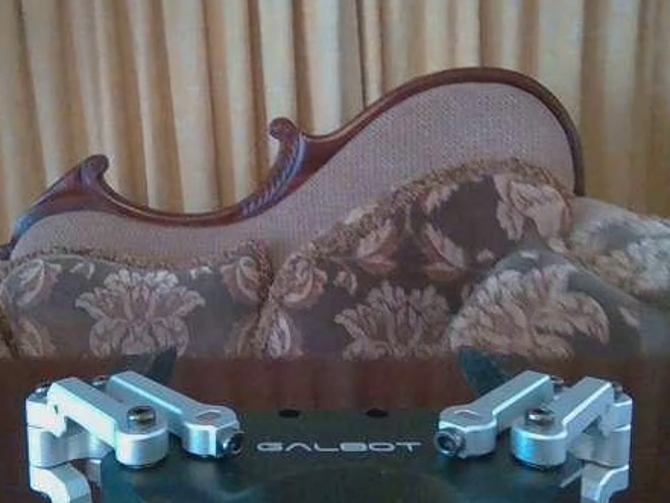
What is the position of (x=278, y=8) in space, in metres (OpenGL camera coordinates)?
(-0.195, 0.844, -2.008)

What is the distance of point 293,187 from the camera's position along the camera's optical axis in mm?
1673

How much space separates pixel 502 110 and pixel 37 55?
1.665m

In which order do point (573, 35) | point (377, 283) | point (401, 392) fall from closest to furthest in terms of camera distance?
point (401, 392) < point (377, 283) < point (573, 35)

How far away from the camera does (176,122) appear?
2150 millimetres

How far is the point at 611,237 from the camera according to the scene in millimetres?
1274

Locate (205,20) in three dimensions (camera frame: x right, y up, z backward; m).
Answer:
(-0.459, 0.824, -2.045)

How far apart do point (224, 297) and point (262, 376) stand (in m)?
1.013

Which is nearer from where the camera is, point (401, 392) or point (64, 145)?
point (401, 392)

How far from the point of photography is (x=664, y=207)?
214.2 cm

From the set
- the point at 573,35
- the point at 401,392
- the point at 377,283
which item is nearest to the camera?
the point at 401,392

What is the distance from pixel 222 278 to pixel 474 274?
617mm

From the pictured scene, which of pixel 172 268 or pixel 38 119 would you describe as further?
pixel 38 119

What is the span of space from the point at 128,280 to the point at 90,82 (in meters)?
1.013

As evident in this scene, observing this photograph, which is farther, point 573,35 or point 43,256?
point 573,35

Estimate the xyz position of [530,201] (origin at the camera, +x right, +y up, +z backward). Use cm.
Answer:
(44.0, 11.5, -137.4)

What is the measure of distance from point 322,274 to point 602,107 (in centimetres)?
132.0

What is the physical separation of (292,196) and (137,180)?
32.87 inches

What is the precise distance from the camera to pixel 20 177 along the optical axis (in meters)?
2.228

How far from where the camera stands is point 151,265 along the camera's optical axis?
1558 mm

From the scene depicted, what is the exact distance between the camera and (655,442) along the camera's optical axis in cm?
41.2

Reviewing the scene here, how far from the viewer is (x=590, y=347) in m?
0.900

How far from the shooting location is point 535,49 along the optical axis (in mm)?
2095
